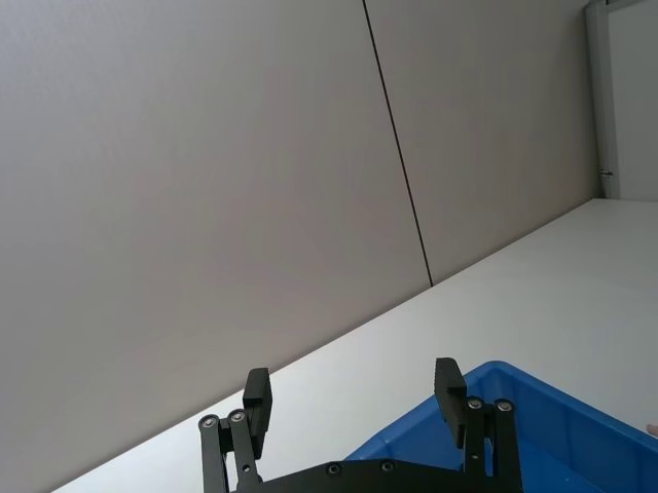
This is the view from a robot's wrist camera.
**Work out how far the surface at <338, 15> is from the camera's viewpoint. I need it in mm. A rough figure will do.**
I'd say 517 millimeters.

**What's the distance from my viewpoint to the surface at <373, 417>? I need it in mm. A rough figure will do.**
Around 414 millimeters.

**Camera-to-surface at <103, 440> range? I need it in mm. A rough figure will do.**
It's roughly 454 millimeters from the lens.

